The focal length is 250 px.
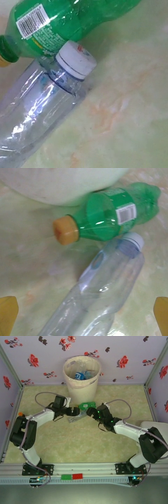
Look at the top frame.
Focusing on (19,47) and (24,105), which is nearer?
(24,105)

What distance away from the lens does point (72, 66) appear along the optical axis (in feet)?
0.643

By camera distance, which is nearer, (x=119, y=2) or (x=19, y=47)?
(x=119, y=2)

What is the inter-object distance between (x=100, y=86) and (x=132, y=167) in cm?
7.0

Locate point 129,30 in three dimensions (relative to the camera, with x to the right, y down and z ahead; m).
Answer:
(0.040, -0.047, 0.218)

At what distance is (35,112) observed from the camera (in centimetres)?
20.1

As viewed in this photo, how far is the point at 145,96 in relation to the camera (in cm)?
20.3

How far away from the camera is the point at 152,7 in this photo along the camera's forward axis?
0.686ft

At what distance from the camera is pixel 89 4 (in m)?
0.187

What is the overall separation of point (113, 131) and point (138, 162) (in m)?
0.030

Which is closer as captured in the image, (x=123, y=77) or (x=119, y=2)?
(x=119, y=2)

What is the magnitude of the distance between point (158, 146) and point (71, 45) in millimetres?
101

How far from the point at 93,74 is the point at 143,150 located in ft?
0.253

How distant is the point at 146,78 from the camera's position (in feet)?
0.671

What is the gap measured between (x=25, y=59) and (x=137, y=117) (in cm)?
14.6

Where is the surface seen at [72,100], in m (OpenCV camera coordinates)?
(-0.009, 0.013, 0.205)

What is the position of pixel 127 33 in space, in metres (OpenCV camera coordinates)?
(0.038, -0.045, 0.218)

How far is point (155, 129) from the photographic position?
0.196m

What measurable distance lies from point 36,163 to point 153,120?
12.5 centimetres

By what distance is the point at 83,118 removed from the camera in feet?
0.755

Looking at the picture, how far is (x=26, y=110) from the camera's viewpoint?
0.204m
